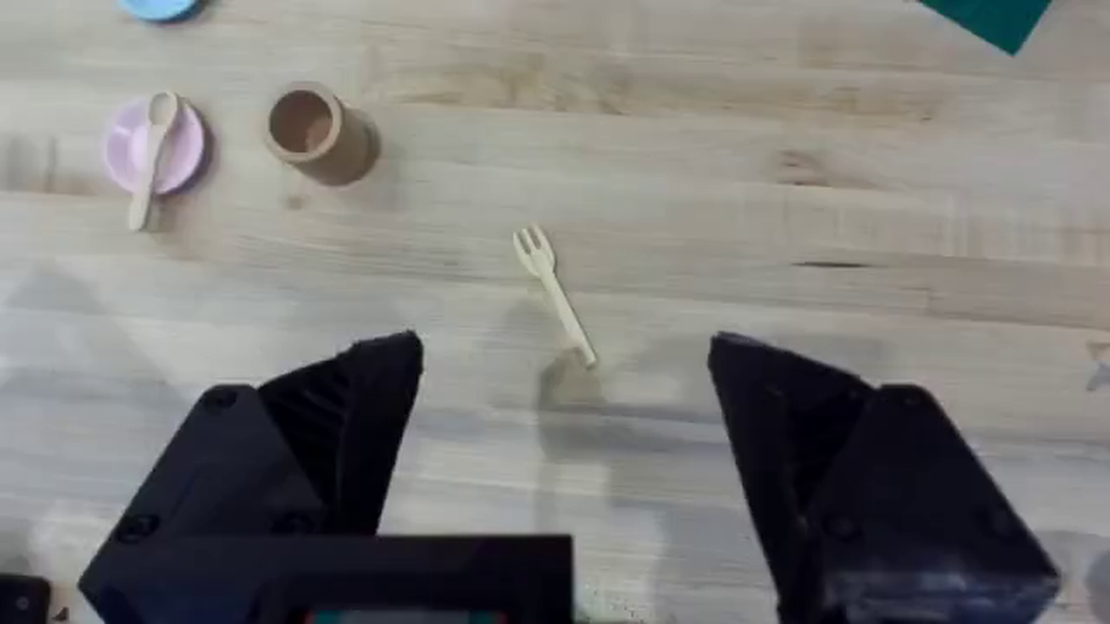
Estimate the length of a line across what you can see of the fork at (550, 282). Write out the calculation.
Actual span ≈ 11.6 cm
Opposite edges: (523, 227), (593, 367)
Span in pixels = √((593 − 523)² + (367 − 227)²) = 157 px
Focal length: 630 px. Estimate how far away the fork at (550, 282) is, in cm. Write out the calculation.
Depth = focal length × actual span ÷ span in pixels = 630 × 11.6 ÷ 157 = 46.5 cm
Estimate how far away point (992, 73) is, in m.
0.468
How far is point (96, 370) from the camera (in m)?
0.483
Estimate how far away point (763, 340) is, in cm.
45.9
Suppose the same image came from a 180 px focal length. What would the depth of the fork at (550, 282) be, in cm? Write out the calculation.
Depth = focal length × actual span ÷ span in pixels = 180 × 11.6 ÷ 157 = 13.3 cm
